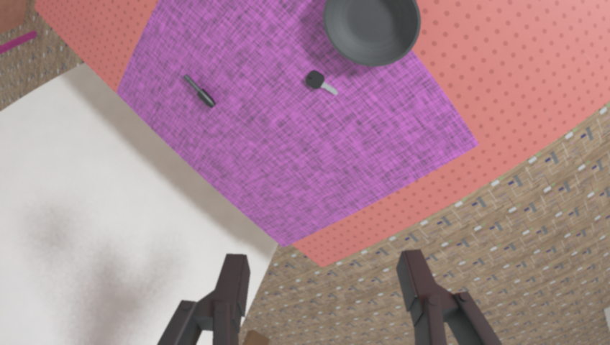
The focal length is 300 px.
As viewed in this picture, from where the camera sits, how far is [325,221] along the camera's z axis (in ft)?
1.480

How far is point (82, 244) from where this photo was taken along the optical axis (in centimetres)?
48.6

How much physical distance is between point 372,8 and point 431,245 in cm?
151.4

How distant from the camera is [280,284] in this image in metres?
2.168

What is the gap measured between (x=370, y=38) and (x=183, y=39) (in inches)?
8.95

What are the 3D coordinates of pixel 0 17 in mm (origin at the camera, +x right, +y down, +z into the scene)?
(-2051, -1044, 1108)

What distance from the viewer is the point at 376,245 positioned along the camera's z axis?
163.5cm

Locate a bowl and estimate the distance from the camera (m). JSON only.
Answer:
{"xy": [372, 29], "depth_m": 0.271}

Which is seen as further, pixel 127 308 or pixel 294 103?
pixel 127 308

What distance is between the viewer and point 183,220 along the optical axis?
0.679m

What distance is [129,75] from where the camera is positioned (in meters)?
0.390

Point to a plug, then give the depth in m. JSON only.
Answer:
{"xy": [201, 93], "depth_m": 0.363}

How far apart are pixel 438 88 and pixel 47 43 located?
2349 mm

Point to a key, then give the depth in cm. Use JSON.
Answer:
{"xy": [319, 82], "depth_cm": 32.2}

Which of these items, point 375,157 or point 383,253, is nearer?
point 375,157

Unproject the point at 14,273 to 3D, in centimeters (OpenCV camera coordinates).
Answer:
(-53.8, 18.7, 35.7)

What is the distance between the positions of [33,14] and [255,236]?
2.222 meters

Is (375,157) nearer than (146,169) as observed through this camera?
Yes

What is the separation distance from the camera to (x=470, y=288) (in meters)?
1.654

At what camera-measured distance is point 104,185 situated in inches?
22.84
